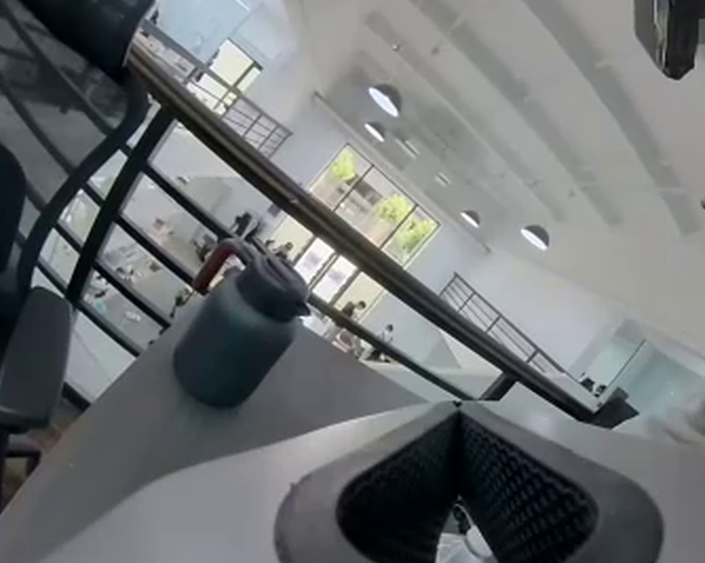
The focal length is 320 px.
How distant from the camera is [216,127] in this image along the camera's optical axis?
2.522 ft

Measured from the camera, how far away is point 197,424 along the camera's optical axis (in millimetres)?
422

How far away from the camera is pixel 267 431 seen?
0.49m

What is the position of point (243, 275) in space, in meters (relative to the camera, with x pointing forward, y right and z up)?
(0.418, -0.137, 0.007)

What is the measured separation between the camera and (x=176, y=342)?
45.5 centimetres

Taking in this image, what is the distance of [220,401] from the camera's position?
0.45m

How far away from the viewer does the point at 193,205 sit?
86.2 centimetres

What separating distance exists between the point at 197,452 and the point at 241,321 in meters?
0.17

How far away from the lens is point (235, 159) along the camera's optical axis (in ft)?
2.56

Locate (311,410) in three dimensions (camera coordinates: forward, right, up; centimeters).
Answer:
(60.2, -8.3, -23.7)

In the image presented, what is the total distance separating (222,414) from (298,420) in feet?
0.45

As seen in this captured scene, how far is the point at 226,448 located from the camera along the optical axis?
0.42m

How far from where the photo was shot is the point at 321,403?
0.64 m

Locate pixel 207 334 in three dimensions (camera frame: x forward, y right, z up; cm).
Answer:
(41.9, -18.5, -6.7)
